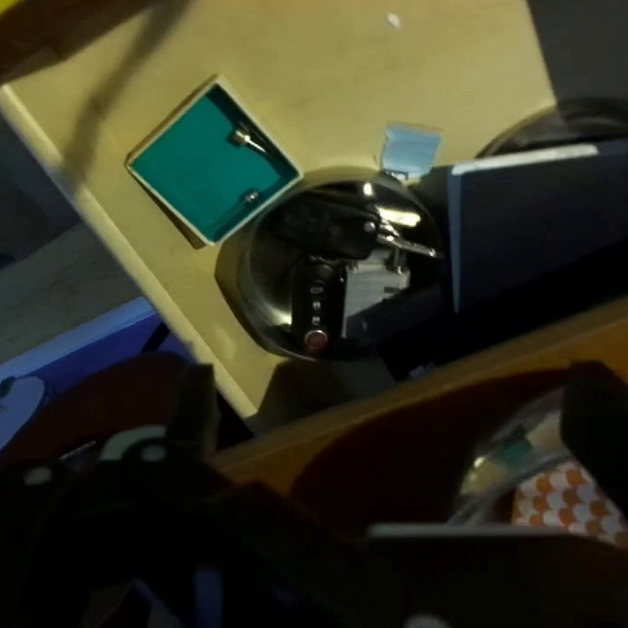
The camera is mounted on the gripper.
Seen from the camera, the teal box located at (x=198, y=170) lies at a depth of 37.7 centimeters.
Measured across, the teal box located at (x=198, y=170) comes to 7.3 centimeters.
